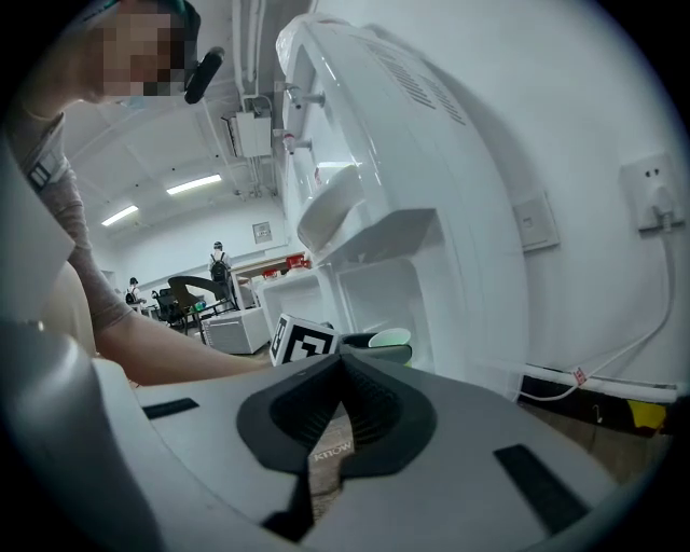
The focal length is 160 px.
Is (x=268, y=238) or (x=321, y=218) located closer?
(x=321, y=218)

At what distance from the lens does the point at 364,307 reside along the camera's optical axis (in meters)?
0.361

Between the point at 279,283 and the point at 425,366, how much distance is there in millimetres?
470

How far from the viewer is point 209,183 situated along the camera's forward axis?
2.938m

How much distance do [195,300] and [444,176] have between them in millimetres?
1667

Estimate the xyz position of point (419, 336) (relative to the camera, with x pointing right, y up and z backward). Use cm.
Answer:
(19.5, -16.7, -38.5)

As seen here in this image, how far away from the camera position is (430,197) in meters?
0.106

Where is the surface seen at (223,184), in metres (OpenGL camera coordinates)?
(-2.966, 2.153, -3.182)

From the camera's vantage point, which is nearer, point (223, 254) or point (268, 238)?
point (223, 254)

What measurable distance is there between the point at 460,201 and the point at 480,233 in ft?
0.117

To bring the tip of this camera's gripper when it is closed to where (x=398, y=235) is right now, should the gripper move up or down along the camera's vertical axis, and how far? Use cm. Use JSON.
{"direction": "up", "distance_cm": 8.6}

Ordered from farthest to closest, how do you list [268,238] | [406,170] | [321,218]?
[268,238] > [321,218] > [406,170]

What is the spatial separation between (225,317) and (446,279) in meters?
1.219

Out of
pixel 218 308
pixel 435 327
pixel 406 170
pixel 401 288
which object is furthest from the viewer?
pixel 218 308

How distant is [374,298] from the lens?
1.217ft

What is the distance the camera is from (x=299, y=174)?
34.6cm

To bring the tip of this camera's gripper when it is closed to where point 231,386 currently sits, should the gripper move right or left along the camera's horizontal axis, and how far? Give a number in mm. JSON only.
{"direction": "left", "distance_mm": 41}

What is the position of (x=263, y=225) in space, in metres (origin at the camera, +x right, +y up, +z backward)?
(-2.143, 1.235, -3.980)

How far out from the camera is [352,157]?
4.62 inches

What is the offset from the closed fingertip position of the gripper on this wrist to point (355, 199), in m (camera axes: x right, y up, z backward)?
(0.016, 0.112, -0.020)

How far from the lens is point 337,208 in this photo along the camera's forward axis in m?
0.143

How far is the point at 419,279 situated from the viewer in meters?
0.139

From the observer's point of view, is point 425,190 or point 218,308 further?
point 218,308

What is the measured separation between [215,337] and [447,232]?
137.8cm

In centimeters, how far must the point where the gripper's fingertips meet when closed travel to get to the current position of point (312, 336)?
8.4

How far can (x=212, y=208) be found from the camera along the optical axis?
349.6cm
